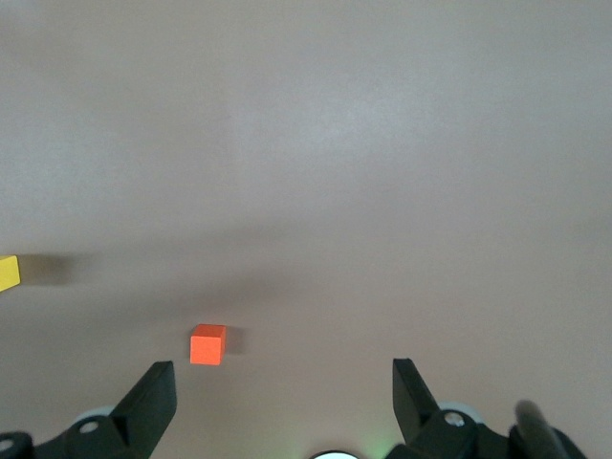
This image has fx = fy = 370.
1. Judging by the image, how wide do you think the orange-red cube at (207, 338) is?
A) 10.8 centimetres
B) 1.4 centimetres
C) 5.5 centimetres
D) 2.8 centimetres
C
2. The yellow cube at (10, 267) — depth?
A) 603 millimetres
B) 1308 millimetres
A
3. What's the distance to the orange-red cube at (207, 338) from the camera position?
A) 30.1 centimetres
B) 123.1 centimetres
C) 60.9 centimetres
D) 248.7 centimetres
C
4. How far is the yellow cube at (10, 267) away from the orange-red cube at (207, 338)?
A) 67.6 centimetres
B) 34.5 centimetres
B
